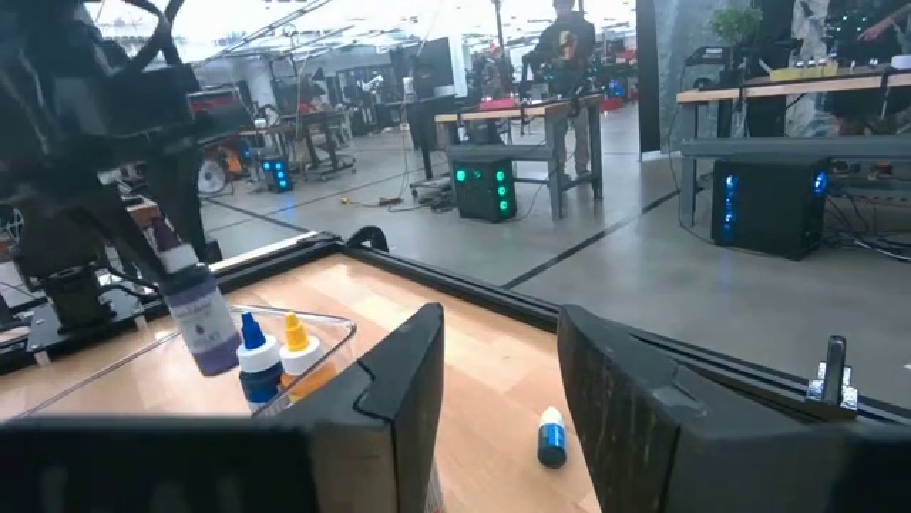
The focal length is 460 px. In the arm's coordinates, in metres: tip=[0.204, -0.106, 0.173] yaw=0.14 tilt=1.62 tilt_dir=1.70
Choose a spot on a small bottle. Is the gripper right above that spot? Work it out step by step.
Small bottle: at (194, 299)
Spot straight below the gripper: below the picture
Offset right in the picture ≈ -0.200 m
Offset up in the picture ≈ 0.193 m
Picture right, in the arm's axes = (cos(yaw), sin(yaw)) = (cos(0.14), sin(0.14)) = (0.990, 0.140)
Picture up, in the arm's axes = (-sin(yaw), cos(yaw)) = (-0.140, 0.990)
Move = offset right * picture right + offset up * picture up = -0.200 * (0.990, 0.140) + 0.193 * (-0.140, 0.990) = (-0.225, 0.163) m
Goal = tip + move = (0.204, -0.106) + (-0.225, 0.163) = (-0.021, 0.057) m
Length of the move = sqrt((-0.225)^2 + 0.163^2) = 0.278 m
Lined up (within 0.02 m)? 0.278 >= 0.02, so no
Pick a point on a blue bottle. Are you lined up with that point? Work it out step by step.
Blue bottle: at (258, 351)
Spot straight below the gripper: below the picture
Offset right in the picture ≈ -0.160 m
Offset up in the picture ≈ 0.179 m
Picture right, in the arm's axes = (cos(yaw), sin(yaw)) = (cos(0.14), sin(0.14)) = (0.990, 0.140)
Picture up, in the arm's axes = (-sin(yaw), cos(yaw)) = (-0.140, 0.990)
Move = offset right * picture right + offset up * picture up = -0.160 * (0.990, 0.140) + 0.179 * (-0.140, 0.990) = (-0.183, 0.155) m
Goal = tip + move = (0.204, -0.106) + (-0.183, 0.155) = (0.021, 0.049) m
Length of the move = sqrt((-0.183)^2 + 0.155^2) = 0.240 m
Lined up (within 0.02 m)? 0.240 >= 0.02, so no
